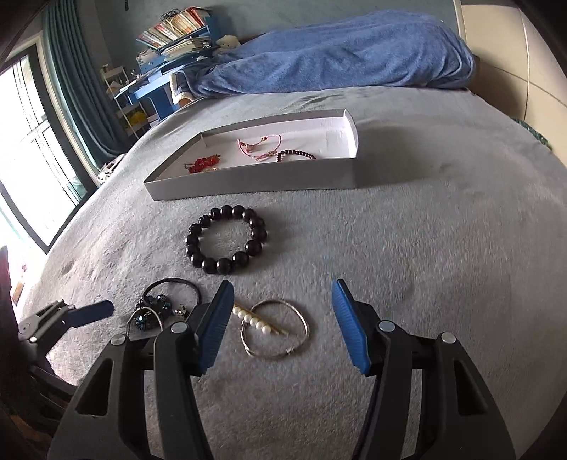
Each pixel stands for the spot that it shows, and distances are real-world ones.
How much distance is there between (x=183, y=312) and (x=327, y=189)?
183 mm

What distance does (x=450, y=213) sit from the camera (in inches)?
6.48

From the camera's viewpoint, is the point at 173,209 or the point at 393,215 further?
the point at 173,209

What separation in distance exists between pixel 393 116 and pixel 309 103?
0.224 metres

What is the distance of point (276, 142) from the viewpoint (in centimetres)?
34.1

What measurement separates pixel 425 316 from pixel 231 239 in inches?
7.01

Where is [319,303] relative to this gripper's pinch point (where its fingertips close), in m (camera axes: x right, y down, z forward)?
(0.026, 0.013, 0.015)

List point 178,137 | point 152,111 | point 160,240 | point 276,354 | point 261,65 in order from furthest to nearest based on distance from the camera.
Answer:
point 152,111
point 261,65
point 178,137
point 160,240
point 276,354

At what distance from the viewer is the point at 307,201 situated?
0.720 ft

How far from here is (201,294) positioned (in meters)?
0.170

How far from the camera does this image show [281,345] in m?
0.128

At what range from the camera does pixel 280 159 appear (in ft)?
0.941

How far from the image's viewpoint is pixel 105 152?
136.8 cm

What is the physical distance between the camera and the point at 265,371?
117 millimetres

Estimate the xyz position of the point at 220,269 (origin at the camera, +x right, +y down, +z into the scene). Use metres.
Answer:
(-0.050, 0.031, 0.175)

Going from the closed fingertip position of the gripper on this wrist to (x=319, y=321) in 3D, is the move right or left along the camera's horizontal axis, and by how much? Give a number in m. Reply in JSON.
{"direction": "right", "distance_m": 0.025}

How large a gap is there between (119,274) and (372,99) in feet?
2.125

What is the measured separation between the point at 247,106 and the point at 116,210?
503mm

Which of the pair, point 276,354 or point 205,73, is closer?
point 276,354

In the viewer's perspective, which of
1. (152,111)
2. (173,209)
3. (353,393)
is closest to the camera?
(353,393)

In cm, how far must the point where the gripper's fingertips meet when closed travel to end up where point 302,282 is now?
3.3

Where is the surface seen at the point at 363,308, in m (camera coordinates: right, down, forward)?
(0.037, 0.034, 0.088)

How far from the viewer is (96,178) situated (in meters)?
1.326

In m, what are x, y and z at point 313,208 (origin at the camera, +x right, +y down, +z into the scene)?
(0.032, -0.024, 0.211)

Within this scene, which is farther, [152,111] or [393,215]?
[152,111]

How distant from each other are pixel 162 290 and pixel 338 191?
203 millimetres

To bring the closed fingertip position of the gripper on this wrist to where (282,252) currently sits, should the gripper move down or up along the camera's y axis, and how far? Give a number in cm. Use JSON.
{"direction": "up", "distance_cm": 2.0}
